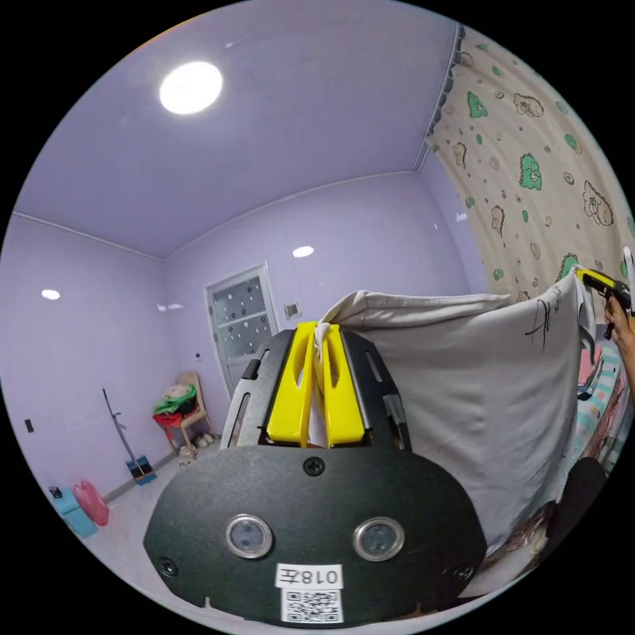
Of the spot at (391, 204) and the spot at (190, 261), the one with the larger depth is the spot at (190, 261).
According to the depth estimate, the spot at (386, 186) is 190 cm from the camera.
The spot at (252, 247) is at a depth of 219 cm.
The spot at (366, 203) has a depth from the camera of 194 cm.
